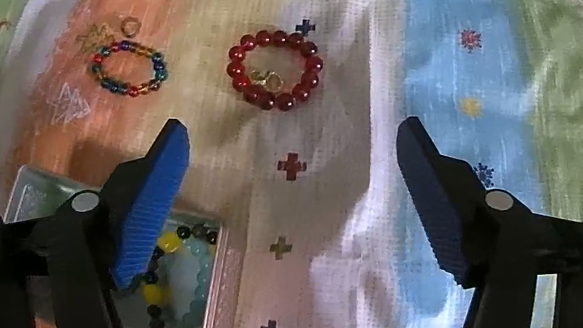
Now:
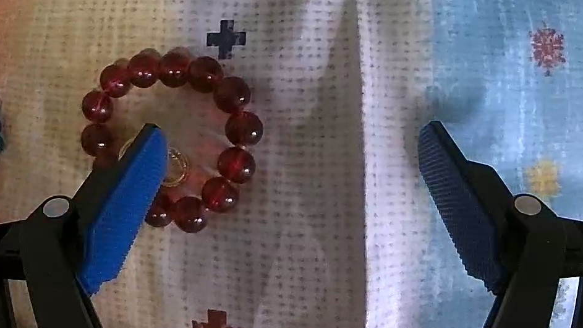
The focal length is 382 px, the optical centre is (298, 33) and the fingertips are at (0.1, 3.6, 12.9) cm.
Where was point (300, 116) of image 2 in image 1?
[340, 61]
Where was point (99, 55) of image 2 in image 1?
[236, 32]
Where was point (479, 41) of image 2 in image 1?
[429, 32]
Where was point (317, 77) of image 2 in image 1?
[349, 44]
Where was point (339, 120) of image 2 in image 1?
[359, 64]
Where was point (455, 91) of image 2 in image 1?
[416, 55]
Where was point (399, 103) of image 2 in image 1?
[387, 58]
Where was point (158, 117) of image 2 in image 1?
[270, 60]
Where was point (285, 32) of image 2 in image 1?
[335, 24]
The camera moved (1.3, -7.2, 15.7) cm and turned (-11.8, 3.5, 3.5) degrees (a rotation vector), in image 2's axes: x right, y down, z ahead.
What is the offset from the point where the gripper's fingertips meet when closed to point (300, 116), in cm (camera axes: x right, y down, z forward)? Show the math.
Same point in image 1: (340, 61)
Lens distortion: small
Without the rotation = (340, 61) rotated by (11.8, -3.5, -3.5) degrees = (316, -20)
Shift in y = -20 - 116 = -136 px
Pixels from centre = -20 - 33 = -53 px
Depth = (focal length * move down - pixels from centre * move ahead) / shift = (382 * (-7.2) - (-53) * 15.7) / (-136) = (-2750.4 - (-832.1)) / (-136) = -1918.3 / (-136) = 14.1 cm
Right of the camera = (x - centre x) * depth / focal length = (300 - 298) * 14.1 / 382 = 0.1 cm
Down from the camera = (y - centre y) * depth / focal length = (116 - 33) * 14.1 / 382 = 3.1 cm
From the fingertips = (right, down, depth) - fingertips = (0.1, 3.1, 14.1) - (0.1, 3.6, 12.9) = (0.0, -0.5, 1.2) cm
Would closing now pinch that exact spot? maybe
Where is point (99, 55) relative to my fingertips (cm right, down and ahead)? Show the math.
Same point in image 1: (236, 32)
Lens distortion: too large to triangulate
Depth by eye ~ 14.8 cm
Right of the camera ~ -8.6 cm
Down from the camera ~ 0.9 cm
From the fingertips = (right, down, depth) - fingertips = (-8.6, 0.9, 14.8) - (0.1, 3.6, 12.9) = (-8.7, -2.7, 1.9) cm
Would closing now pinch that exact spot? no
